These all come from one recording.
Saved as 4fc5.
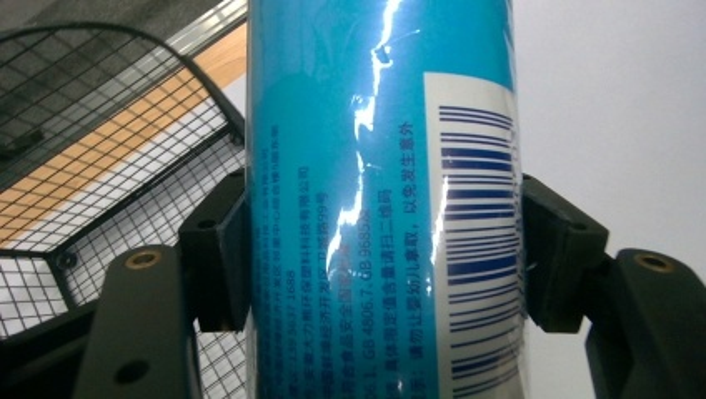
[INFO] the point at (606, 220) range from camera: 27.4cm
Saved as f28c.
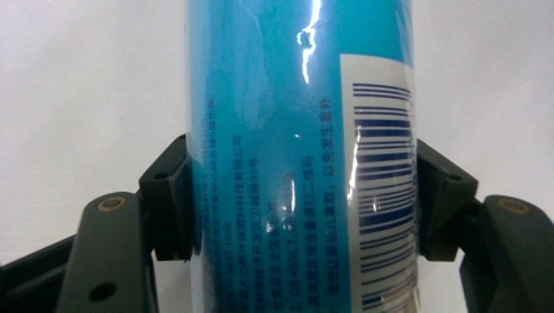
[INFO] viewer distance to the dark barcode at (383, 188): 5.7cm
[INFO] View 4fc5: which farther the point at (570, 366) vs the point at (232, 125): the point at (232, 125)
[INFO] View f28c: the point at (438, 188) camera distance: 7.4cm
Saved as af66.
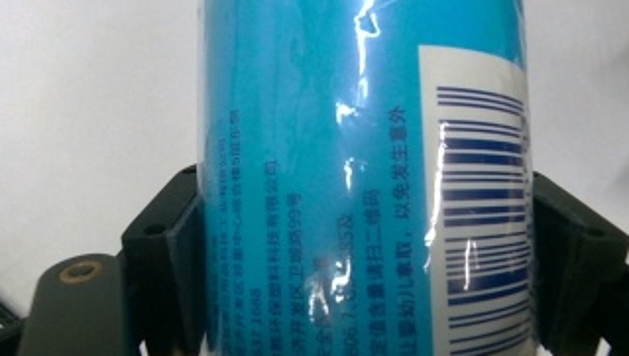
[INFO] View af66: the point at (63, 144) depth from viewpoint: 22.9cm
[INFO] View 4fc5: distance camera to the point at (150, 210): 30.5cm
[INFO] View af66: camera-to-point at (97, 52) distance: 23.6cm
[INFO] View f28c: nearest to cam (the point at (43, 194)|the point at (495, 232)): the point at (495, 232)
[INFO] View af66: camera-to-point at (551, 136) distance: 23.1cm
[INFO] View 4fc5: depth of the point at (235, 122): 29.7cm
